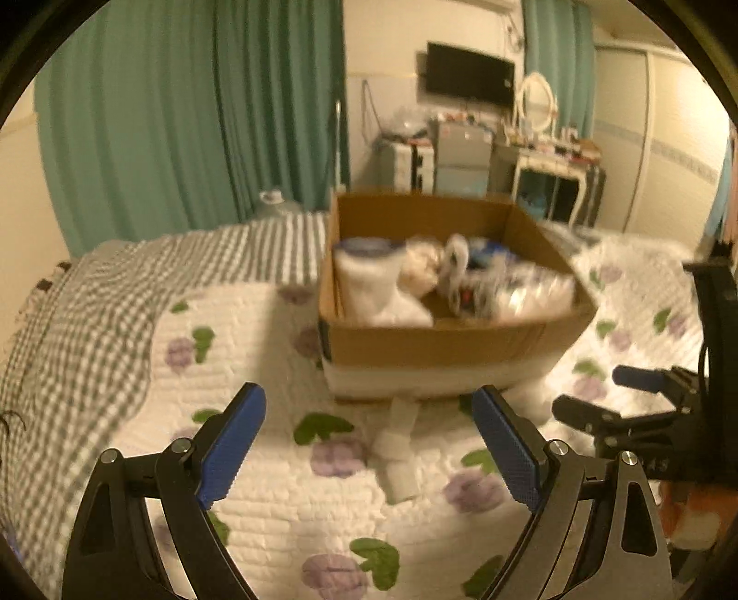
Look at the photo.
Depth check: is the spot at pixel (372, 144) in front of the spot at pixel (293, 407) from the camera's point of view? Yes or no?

no

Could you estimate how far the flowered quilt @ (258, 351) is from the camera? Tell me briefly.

Approximately 27 cm.

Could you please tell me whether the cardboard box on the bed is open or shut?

The cardboard box is open at the top.

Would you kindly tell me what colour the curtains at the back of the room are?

The curtains are teal.

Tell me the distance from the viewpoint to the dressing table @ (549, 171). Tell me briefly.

About 158 cm.

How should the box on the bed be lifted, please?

Support it from both sides and keep it level so that the things inside don't spill out.

